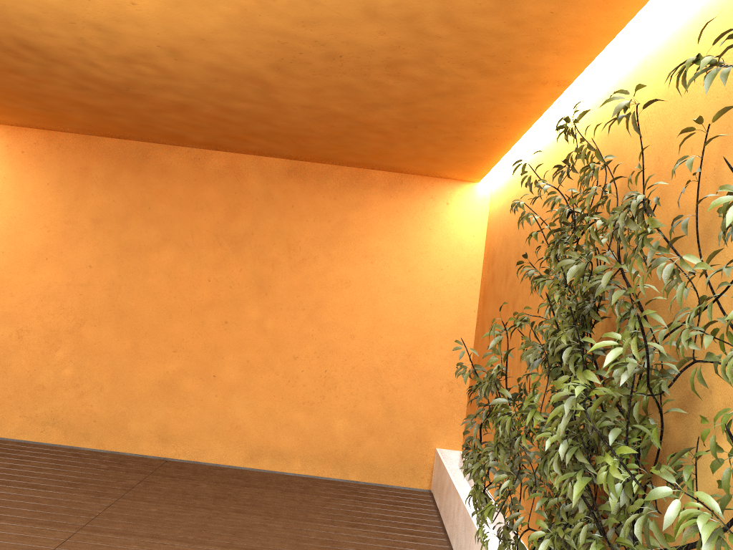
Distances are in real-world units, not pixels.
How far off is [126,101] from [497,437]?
12.5 feet

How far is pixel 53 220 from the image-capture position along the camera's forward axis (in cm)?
618

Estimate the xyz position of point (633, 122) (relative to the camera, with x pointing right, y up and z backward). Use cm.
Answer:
(81, 46, -193)

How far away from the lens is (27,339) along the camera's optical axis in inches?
241

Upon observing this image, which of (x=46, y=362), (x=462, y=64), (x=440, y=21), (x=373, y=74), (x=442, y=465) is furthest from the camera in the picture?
(x=46, y=362)

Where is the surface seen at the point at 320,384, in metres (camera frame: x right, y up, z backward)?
(-0.44, -1.05, -6.11)

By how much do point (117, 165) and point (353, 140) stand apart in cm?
255

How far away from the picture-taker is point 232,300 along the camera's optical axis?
6152 millimetres

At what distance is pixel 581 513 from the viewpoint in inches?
75.2

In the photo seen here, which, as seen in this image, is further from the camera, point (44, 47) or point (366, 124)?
point (366, 124)

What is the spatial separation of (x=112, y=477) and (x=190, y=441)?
94cm

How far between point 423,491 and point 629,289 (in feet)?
14.4

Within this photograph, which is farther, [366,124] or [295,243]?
[295,243]

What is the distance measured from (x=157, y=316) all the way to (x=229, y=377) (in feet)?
2.97

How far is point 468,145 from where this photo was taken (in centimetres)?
493

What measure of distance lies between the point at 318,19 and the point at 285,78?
36.1 inches

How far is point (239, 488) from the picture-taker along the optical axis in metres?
5.36

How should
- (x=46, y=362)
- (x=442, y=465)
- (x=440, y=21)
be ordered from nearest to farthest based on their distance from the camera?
(x=440, y=21) → (x=442, y=465) → (x=46, y=362)

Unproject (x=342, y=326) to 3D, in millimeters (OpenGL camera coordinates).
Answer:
(-232, -502, -6143)

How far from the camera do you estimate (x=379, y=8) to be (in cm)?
286

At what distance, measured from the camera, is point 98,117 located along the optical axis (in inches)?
216

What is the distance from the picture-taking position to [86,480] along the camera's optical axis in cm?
510

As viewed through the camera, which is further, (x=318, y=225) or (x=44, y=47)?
(x=318, y=225)
